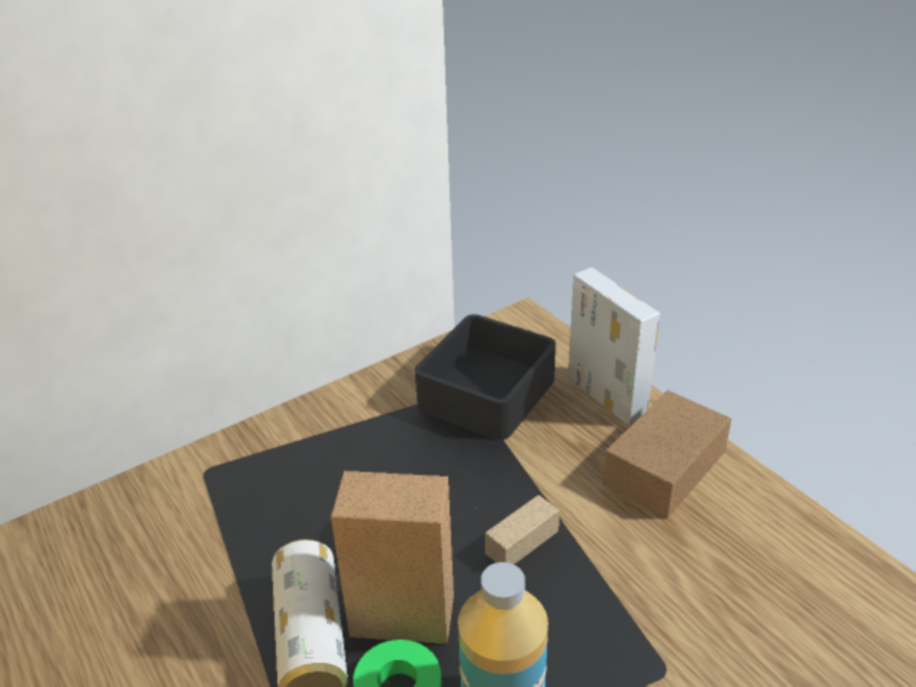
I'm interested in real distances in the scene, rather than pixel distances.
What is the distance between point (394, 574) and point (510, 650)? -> approx. 128 millimetres
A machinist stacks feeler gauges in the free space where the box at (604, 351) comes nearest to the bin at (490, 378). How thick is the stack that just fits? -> approx. 16 millimetres
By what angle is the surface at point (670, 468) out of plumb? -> approx. 90 degrees
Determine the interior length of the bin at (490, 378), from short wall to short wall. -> approx. 116 millimetres
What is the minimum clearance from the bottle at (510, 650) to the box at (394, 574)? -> approx. 41 millimetres
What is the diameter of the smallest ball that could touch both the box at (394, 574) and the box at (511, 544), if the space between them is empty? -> approx. 53 millimetres
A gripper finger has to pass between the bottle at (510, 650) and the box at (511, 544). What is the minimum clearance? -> approx. 103 millimetres
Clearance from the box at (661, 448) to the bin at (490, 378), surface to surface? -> approx. 114 millimetres
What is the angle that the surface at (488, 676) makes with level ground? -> approx. 90 degrees
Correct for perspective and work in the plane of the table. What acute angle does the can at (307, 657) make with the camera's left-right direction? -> approx. 79 degrees
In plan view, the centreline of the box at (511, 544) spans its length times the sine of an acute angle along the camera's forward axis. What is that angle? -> approx. 42 degrees
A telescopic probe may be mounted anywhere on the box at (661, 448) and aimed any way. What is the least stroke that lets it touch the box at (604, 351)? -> approx. 17 millimetres
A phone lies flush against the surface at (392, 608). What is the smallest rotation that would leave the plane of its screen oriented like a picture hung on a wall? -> approx. 0 degrees
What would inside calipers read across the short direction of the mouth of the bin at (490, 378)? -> approx. 104 millimetres
